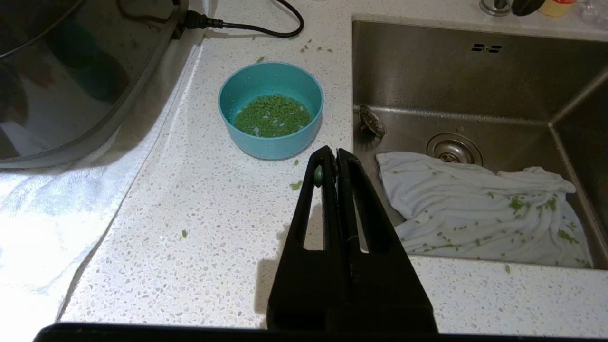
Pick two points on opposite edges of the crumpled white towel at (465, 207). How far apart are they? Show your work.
Real size ≈ 33.4 cm
Opposite edges: (388, 201), (578, 217)
Size in pixels = √((578 − 388)² + (217 − 201)²) = 191 px
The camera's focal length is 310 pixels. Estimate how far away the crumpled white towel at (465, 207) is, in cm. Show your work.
Distance from the camera = focal length × real size / size in pixels = 310 × 33.4 / 191 = 54.2 cm
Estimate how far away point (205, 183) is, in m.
0.308
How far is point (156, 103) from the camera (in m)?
0.352
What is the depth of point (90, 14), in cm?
21.8
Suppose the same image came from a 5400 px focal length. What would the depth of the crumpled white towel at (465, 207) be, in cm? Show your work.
Distance from the camera = focal length × real size / size in pixels = 5400 × 33.4 / 191 = 944.3 cm
